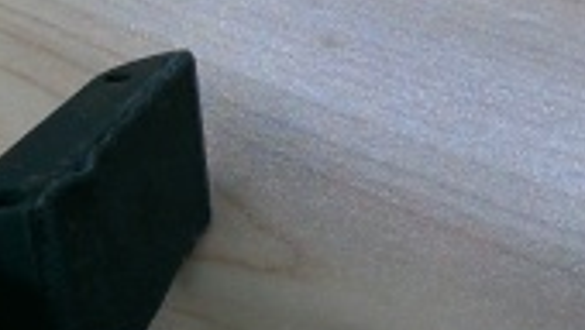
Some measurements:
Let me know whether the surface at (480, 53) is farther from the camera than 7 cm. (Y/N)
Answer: Y
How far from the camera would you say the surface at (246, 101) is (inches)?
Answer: 4.4
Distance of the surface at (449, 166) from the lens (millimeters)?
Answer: 102
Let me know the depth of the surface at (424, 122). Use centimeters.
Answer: 10.5
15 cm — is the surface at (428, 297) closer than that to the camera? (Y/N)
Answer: Y
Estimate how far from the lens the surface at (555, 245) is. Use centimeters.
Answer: 9.6
